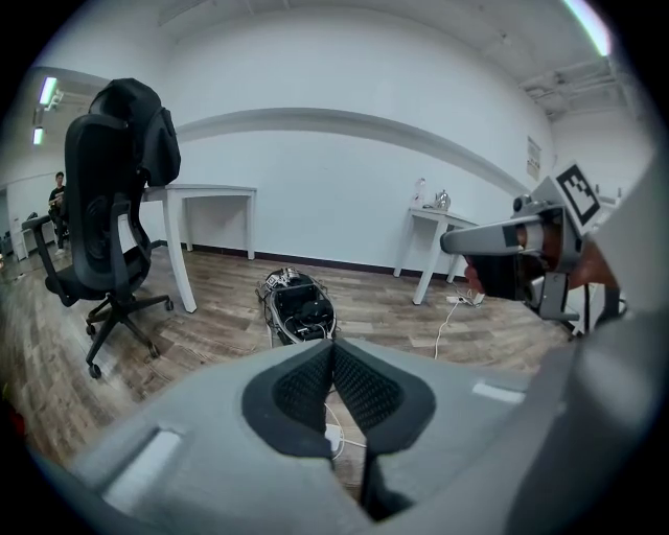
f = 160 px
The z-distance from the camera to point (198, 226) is 152.6 centimeters.
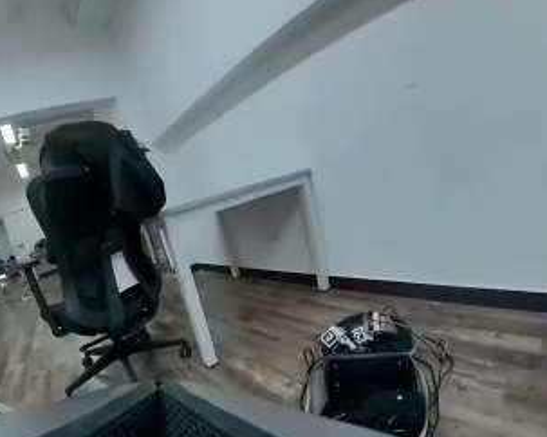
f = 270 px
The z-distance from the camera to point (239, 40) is 155.2 centimeters.
